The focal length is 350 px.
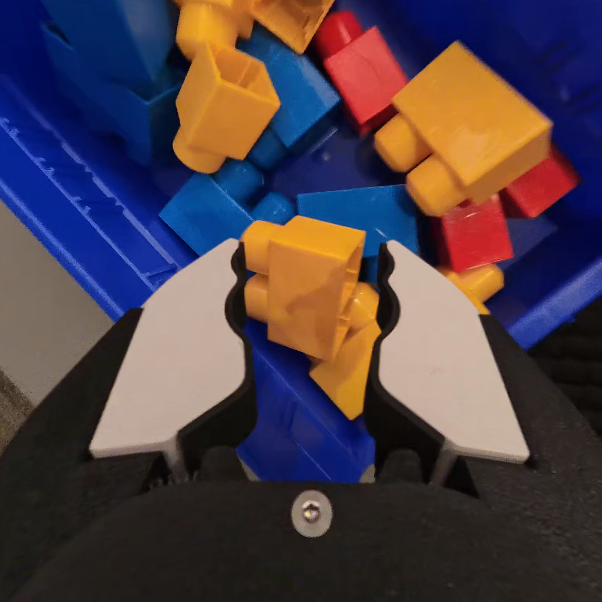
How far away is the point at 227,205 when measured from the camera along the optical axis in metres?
0.195

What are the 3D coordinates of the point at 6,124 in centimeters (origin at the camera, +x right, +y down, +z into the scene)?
(-13.2, -8.1, 15.8)

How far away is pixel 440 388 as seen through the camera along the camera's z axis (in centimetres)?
7.4

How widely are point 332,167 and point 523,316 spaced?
134 mm

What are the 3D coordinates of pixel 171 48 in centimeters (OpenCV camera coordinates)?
(-6.2, -12.2, 16.0)

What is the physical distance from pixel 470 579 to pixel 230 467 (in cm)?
3.6

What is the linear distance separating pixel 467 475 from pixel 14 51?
0.255 m

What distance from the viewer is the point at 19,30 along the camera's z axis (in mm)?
165

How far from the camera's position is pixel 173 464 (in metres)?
0.067

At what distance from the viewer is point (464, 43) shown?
167 millimetres

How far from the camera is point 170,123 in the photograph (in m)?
0.187

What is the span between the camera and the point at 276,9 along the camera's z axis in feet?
0.546

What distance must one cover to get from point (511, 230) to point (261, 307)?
0.158 meters

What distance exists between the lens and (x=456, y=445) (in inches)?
2.52

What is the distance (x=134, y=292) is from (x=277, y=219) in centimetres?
8.3

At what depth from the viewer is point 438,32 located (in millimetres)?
176

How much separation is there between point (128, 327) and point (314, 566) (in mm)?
65

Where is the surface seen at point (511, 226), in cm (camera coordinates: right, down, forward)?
(13.0, -4.7, 20.7)
